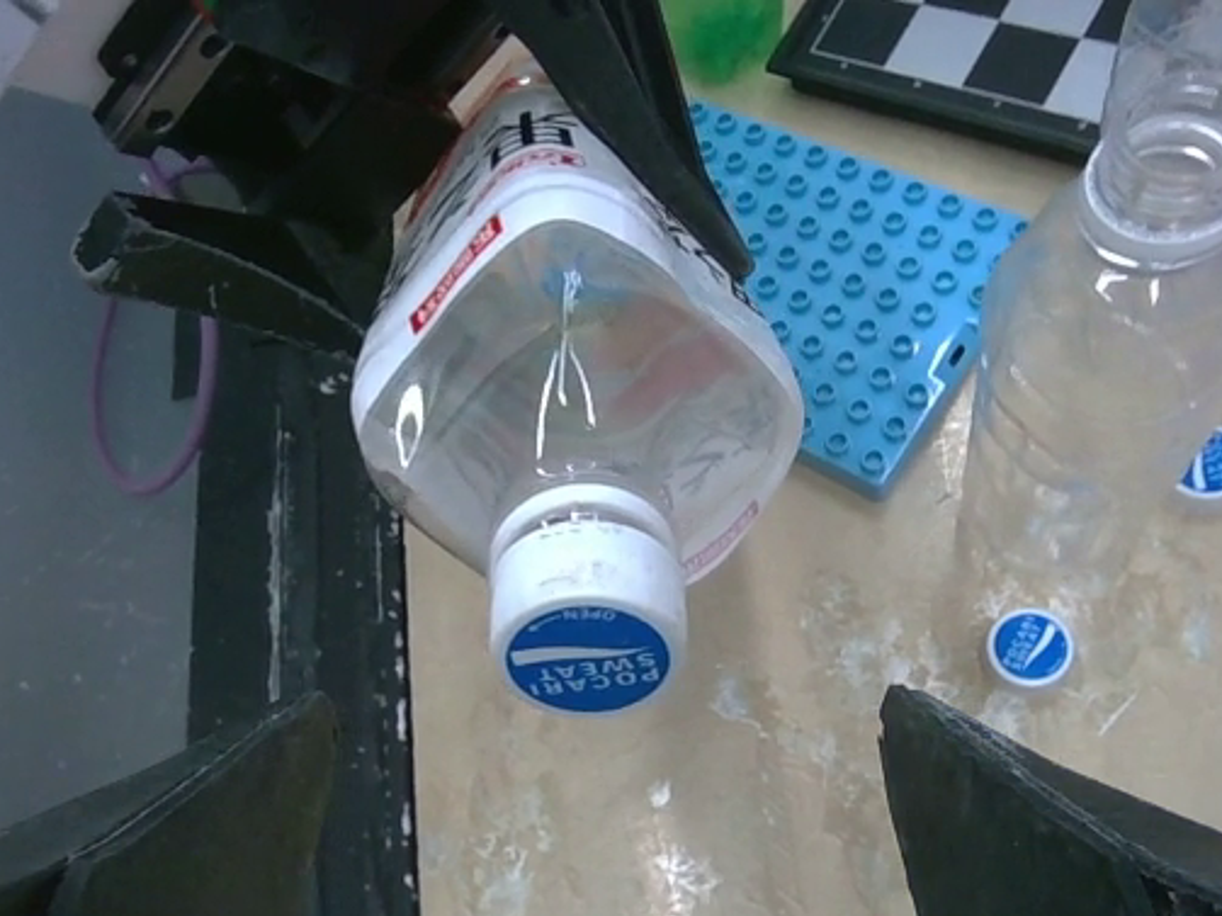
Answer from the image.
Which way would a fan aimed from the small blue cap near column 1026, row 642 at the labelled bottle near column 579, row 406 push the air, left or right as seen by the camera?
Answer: left
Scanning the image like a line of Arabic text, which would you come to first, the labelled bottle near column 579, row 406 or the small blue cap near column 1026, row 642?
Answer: the small blue cap
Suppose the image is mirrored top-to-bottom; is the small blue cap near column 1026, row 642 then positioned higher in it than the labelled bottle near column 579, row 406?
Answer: yes
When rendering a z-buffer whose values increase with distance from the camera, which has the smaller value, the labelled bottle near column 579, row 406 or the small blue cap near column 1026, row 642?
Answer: the labelled bottle
